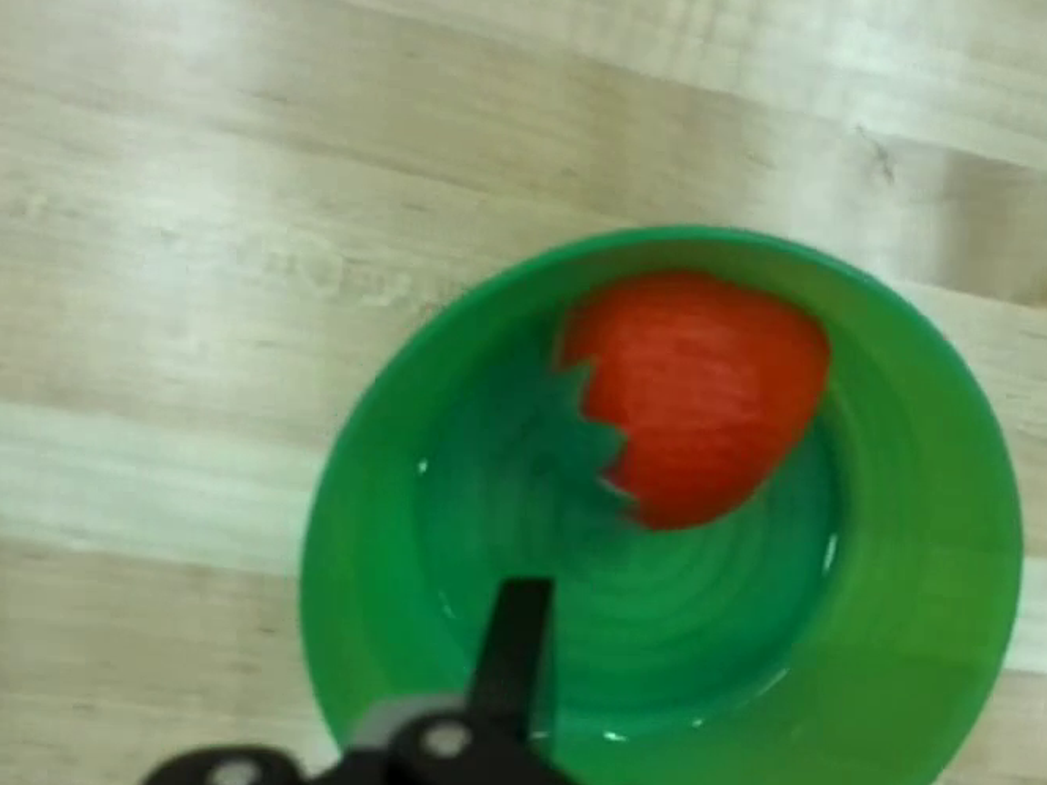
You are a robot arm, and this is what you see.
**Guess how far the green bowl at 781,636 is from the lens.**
Close to 24.0 cm.

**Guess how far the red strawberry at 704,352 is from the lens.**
Close to 20.0 cm.

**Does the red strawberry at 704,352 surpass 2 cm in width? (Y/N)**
Y.

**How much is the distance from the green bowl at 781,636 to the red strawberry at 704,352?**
Looks like 6.9 cm.

